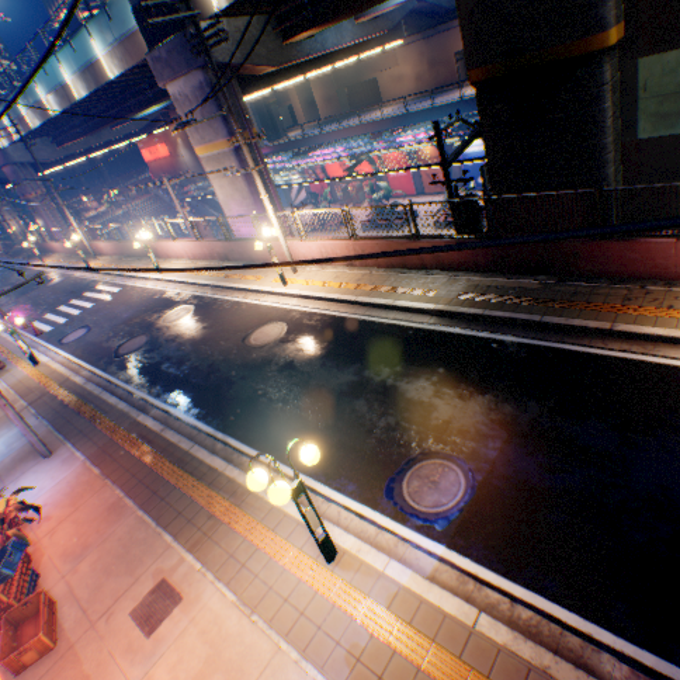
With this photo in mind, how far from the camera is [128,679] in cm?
663

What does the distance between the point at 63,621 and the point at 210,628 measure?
282 centimetres

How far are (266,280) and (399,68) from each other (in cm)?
5008

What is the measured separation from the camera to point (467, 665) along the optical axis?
5541 mm

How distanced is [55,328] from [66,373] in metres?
7.10

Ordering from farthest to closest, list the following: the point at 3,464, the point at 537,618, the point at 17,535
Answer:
the point at 3,464
the point at 17,535
the point at 537,618

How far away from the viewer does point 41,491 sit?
1085 centimetres

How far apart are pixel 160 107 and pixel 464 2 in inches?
1308

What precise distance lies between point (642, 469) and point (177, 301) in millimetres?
17434

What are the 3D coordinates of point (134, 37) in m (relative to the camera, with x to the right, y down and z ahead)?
(-9.45, -13.90, 19.32)

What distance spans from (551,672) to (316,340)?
9.06m

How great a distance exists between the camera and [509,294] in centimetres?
1150

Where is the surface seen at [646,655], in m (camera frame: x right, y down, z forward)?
(3.35, 3.42, 5.29)

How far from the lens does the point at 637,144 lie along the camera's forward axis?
58.7 ft

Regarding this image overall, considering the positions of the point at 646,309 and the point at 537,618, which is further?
the point at 646,309

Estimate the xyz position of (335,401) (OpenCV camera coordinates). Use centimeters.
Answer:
(-13, 136, 1052)

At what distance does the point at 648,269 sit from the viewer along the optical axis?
10.0m

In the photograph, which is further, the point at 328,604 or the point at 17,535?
the point at 17,535

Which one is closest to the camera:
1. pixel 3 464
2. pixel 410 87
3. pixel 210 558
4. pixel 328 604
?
pixel 328 604

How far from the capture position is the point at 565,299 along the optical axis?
1058cm

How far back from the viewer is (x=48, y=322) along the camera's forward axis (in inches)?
902

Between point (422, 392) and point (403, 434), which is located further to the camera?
point (422, 392)

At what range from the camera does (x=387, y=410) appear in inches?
383
